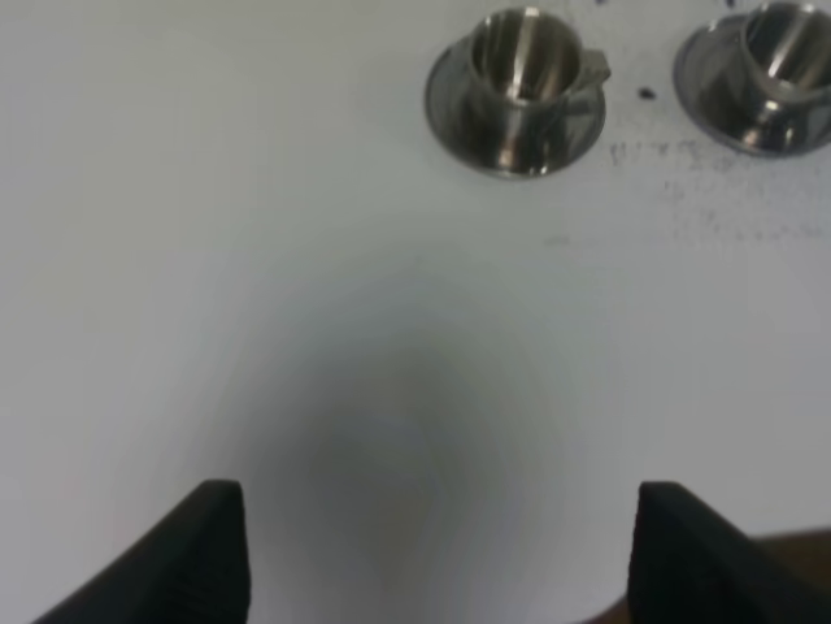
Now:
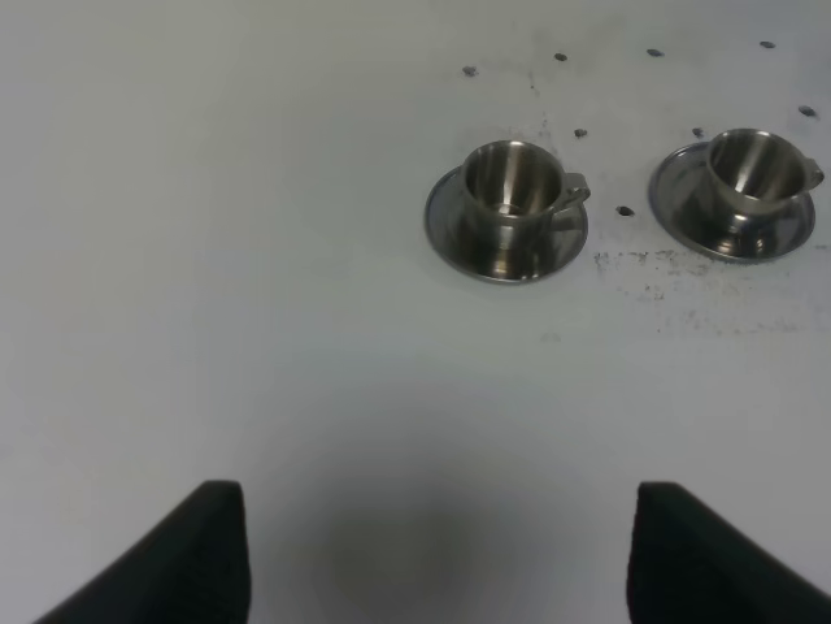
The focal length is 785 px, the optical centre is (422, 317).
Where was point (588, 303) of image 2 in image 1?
[601, 200]
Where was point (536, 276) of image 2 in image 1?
[546, 169]
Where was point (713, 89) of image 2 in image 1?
out of view
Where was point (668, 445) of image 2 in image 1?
[678, 358]
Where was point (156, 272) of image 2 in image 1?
[124, 155]
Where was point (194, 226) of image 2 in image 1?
[164, 101]
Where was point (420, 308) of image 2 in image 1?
[417, 203]
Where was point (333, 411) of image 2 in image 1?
[323, 317]
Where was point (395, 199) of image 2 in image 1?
[391, 74]
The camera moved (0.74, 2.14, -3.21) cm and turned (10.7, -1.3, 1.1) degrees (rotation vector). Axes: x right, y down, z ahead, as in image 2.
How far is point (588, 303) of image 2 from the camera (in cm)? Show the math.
Same point in image 1: (601, 200)
Lens distortion: small
With the camera's turn undone = (601, 200) rotated by (-10.7, 1.3, -1.1) degrees = (617, 344)
Disparity in y = 344 - 303 = 41 px
Pixels from centre = 344 - 317 = 27 px
Depth = (focal length × move down - pixels from centre × move ahead) / disparity = (785 × 2.14 - 27 × (-3.21)) / 41 = (1679.9 - (-86.67)) / 41 = 1766.57 / 41 = 43.1 cm
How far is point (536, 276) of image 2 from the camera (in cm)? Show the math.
Same point in image 1: (546, 169)
Lens distortion: small
With the camera's turn undone = (546, 169) rotated by (-10.7, 1.3, -1.1) degrees = (561, 315)
Disparity in y = 315 - 276 = 39 px
Pixels from centre = 315 - 317 = -2 px
Depth = (focal length × move down - pixels from centre × move ahead) / disparity = (785 × 2.14 - (-2) × (-3.21)) / 39 = (1679.9 - 6.42) / 39 = 1673.48 / 39 = 42.9 cm
